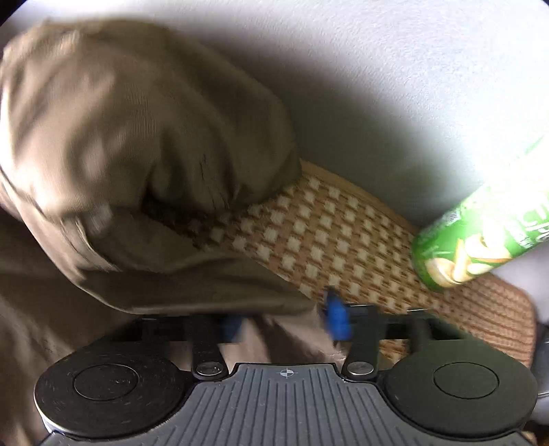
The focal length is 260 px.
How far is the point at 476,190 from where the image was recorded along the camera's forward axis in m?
0.189

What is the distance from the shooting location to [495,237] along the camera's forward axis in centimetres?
16.4

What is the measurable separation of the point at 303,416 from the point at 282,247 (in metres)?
0.170

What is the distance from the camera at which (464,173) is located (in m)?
0.186

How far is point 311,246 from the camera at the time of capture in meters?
0.218

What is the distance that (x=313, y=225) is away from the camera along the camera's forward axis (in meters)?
0.224

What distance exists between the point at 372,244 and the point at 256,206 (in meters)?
0.116

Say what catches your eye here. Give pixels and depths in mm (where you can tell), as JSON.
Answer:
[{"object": "pale wall", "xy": [377, 69]}, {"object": "bunched khaki garment", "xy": [137, 137]}, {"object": "woven tan mat", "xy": [326, 240], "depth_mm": 223}, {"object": "green chip can", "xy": [480, 237], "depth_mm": 178}]

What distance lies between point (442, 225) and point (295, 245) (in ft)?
0.490

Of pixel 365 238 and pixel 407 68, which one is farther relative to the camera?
pixel 365 238

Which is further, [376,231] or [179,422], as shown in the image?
[376,231]

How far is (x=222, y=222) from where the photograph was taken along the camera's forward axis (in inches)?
8.05

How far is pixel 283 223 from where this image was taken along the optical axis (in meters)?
0.218

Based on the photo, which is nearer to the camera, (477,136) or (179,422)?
(179,422)

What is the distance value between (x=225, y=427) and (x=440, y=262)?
0.246m

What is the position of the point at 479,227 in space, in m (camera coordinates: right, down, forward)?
(0.177, -0.004, 0.177)

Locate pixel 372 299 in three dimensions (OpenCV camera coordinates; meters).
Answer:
(0.084, 0.061, 0.218)

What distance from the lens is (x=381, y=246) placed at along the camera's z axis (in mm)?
237
